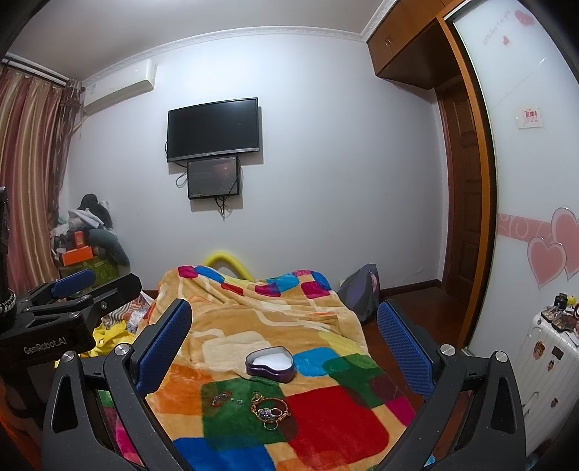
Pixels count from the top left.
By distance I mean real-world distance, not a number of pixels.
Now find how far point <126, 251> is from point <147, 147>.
roughly 3.0 ft
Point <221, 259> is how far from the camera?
roughly 5.5 ft
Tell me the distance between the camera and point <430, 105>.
roughly 5.1 ft
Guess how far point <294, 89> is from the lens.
roughly 4.9 ft
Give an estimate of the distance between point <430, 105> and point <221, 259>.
roughly 8.0 ft
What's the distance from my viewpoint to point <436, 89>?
roughly 4.6 ft
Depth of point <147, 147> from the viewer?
roughly 5.0 ft
